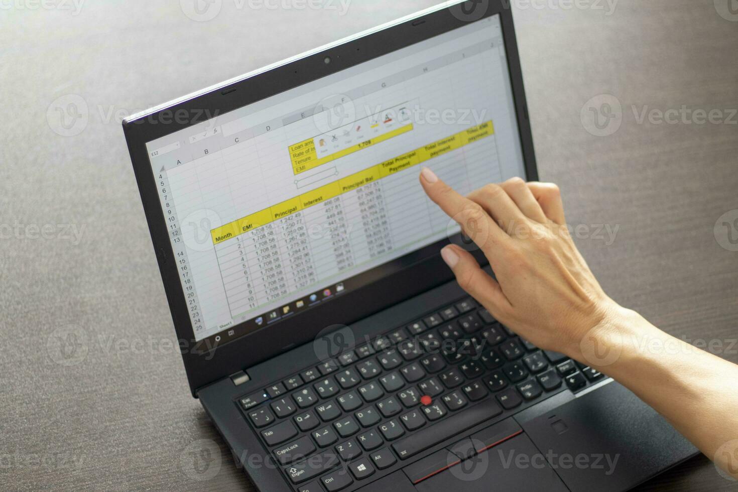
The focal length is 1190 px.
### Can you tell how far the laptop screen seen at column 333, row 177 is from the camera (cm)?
Approx. 98.1cm

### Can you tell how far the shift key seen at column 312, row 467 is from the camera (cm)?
Approx. 90.6cm

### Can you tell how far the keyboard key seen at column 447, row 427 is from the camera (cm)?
Approx. 93.6cm

